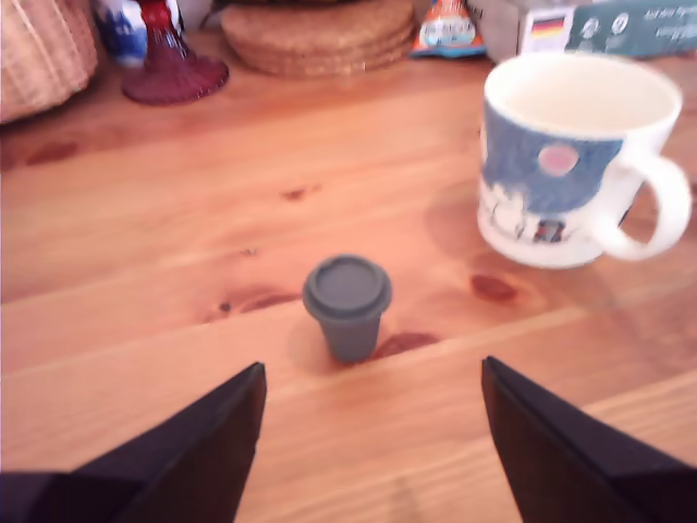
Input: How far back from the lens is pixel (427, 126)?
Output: 362 millimetres
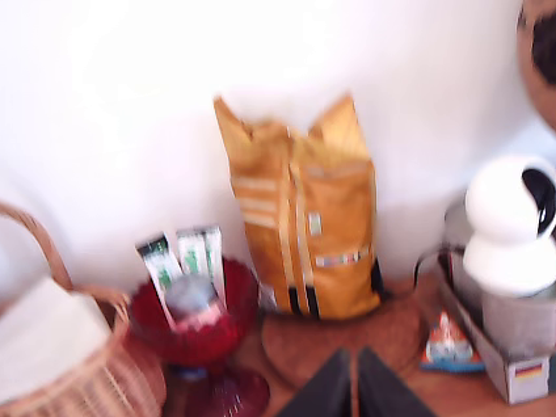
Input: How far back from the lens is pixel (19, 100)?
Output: 602 millimetres
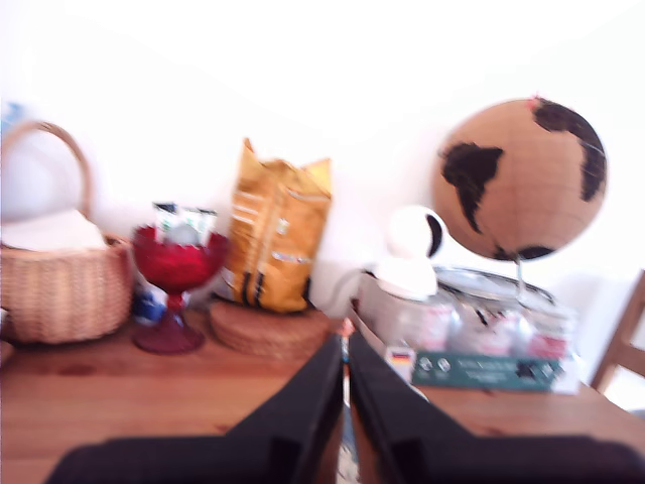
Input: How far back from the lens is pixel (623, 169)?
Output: 881 millimetres
